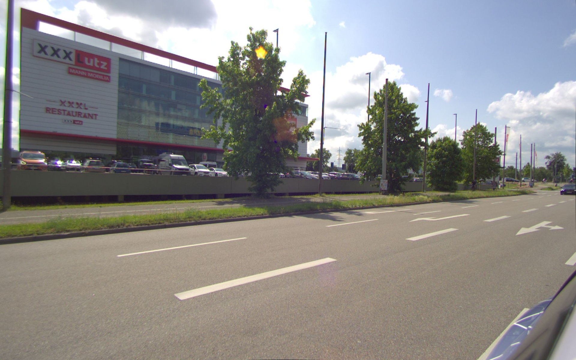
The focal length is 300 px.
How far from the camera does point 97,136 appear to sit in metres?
57.4

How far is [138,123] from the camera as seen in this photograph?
67.4 meters

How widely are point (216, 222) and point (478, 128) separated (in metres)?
44.9

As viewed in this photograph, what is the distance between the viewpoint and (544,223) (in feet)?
34.6

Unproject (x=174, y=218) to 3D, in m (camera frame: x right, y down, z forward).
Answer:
(-3.49, 1.29, 9.48)

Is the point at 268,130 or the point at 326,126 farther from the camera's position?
the point at 326,126

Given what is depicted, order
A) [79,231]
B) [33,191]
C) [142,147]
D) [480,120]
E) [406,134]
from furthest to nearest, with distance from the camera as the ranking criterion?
1. [142,147]
2. [480,120]
3. [406,134]
4. [33,191]
5. [79,231]

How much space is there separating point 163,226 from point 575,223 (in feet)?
47.3

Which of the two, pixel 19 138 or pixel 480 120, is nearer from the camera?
pixel 480 120

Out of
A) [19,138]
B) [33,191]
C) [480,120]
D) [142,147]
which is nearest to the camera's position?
[33,191]

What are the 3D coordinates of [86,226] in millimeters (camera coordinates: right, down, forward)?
(-5302, 1279, 7974)

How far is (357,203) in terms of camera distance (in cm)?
1556

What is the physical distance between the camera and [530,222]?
10979 mm

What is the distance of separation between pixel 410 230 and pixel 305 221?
11.1 ft

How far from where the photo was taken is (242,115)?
62.3 feet

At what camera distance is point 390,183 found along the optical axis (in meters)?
27.1

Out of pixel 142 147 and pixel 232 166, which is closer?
pixel 232 166

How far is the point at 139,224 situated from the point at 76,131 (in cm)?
6411

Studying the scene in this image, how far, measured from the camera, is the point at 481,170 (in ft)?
147

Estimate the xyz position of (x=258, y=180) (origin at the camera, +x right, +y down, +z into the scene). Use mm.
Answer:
(-1648, 259, 18793)

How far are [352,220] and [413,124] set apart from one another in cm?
2029

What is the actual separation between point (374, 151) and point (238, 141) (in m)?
15.2

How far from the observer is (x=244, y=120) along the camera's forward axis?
1781 centimetres
